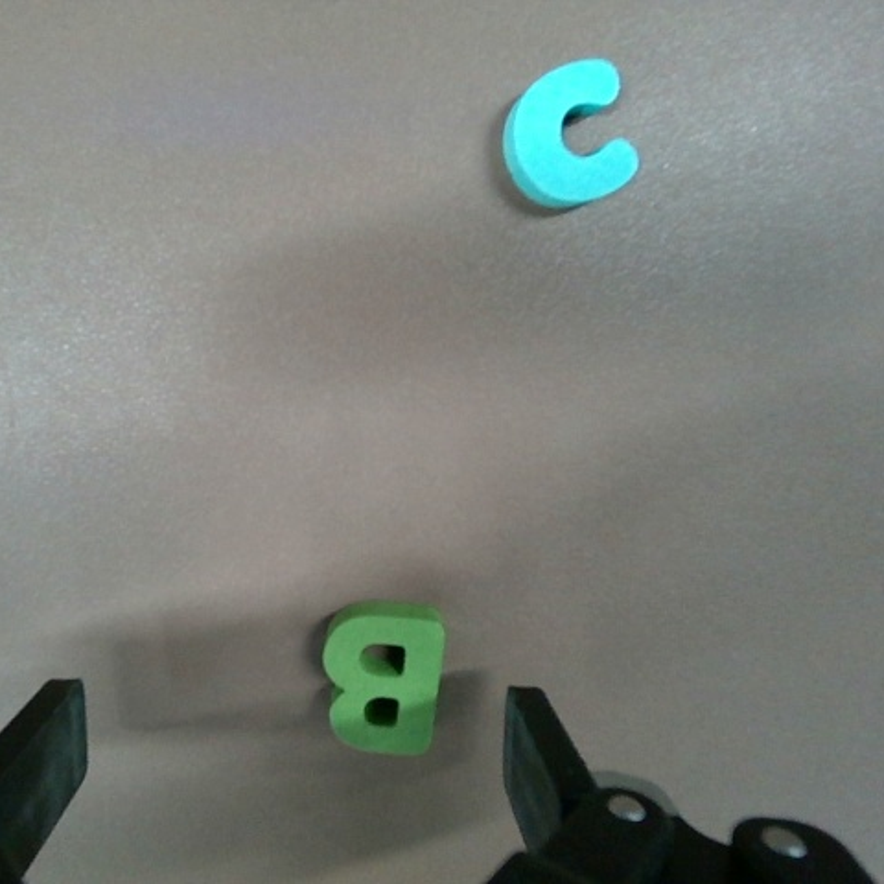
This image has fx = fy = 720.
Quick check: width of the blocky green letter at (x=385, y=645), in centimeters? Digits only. 2.4
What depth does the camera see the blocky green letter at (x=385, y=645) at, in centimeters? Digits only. 15.6
